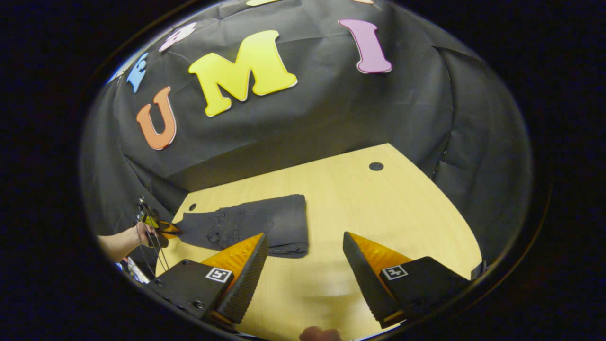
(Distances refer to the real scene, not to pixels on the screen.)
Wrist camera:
How far is the point at (180, 189) from the point at (216, 99)?
roughly 64.4 centimetres
Estimate how far the point at (287, 149) lies from the point at (373, 203) in the physical scene.
They're about 38.6 centimetres apart.
What's the camera's distance to the point at (287, 149)?
About 58.8 centimetres.
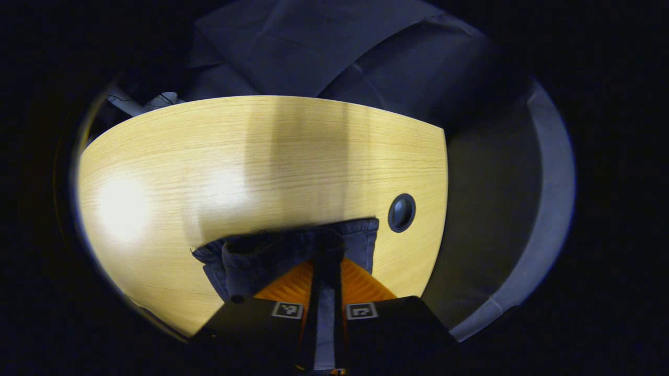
How far is the point at (223, 87) from the point at (327, 212)?
roughly 75.7 centimetres
Estimate how far the point at (236, 160) lies from the point at (270, 131) in the physical scene.
They're about 3.9 centimetres apart.
What's the camera's distance to the point at (236, 160)?
About 11.6 centimetres.
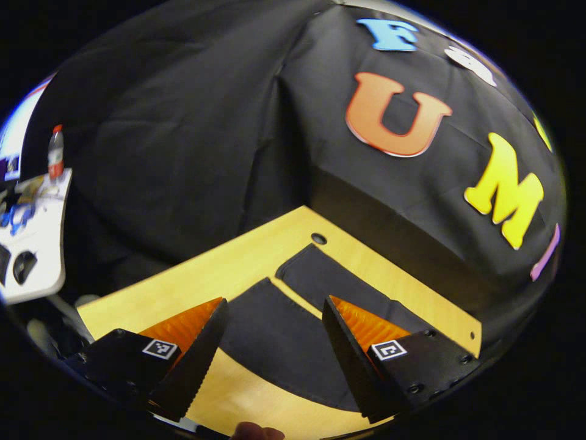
How far is the point at (413, 289) from the point at (382, 291)?
roughly 15.3 centimetres
Estimate how far the point at (246, 91) lies from the point at (414, 194) in the physical scene.
They're about 64.1 centimetres apart.
What's the camera's distance to the point at (281, 153)?
About 66.5 centimetres.
